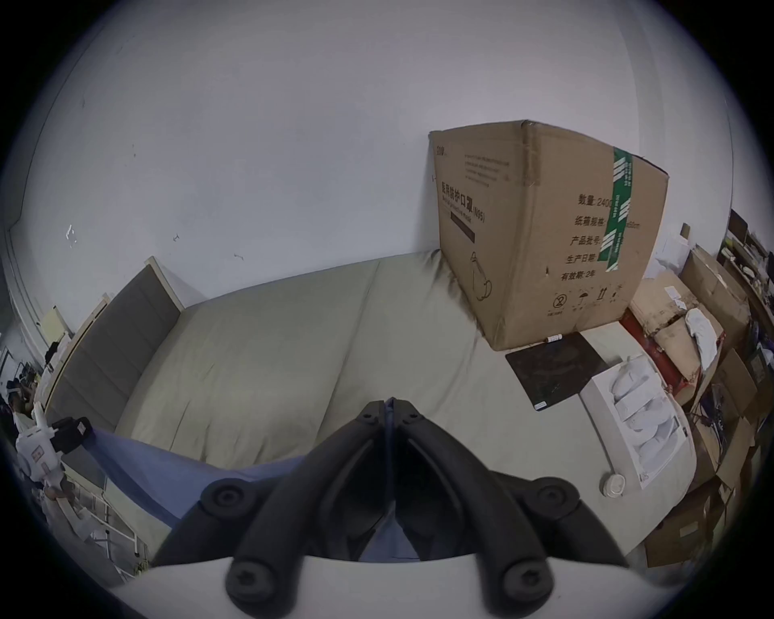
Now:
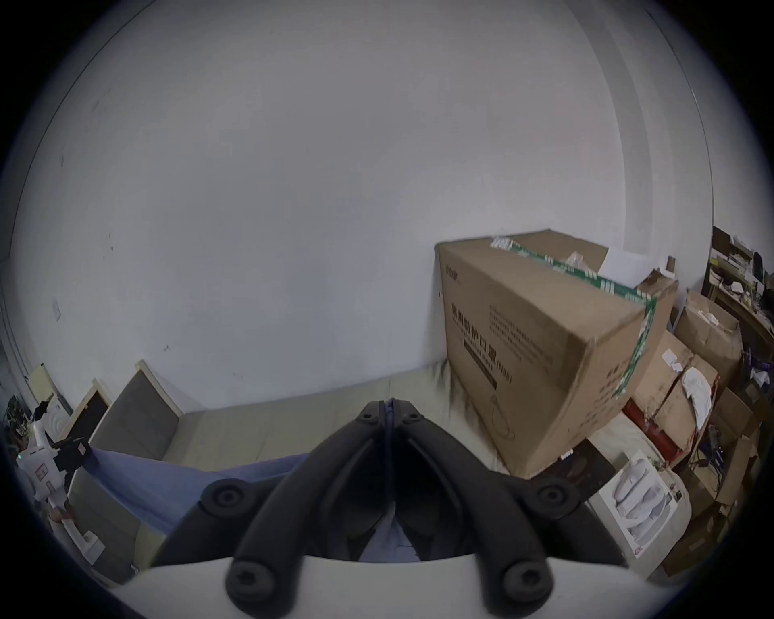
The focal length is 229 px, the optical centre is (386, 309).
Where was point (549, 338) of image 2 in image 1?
[502, 143]
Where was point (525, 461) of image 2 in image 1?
[502, 318]
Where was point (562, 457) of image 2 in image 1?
[549, 339]
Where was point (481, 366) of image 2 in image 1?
[463, 227]
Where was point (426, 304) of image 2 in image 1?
[419, 187]
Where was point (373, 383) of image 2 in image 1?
[364, 262]
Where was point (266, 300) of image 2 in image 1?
[271, 176]
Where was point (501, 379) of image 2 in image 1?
[477, 225]
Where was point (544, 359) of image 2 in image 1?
[503, 167]
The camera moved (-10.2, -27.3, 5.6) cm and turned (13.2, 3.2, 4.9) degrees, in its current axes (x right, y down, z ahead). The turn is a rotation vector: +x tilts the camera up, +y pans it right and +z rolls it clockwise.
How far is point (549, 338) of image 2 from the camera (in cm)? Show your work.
In image 1: (502, 143)
Lens distortion: too large to triangulate
Depth by eye ≈ 30.8 cm
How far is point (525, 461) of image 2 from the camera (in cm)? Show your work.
In image 1: (502, 318)
Lens distortion: too large to triangulate
Depth by eye ≈ 40.9 cm
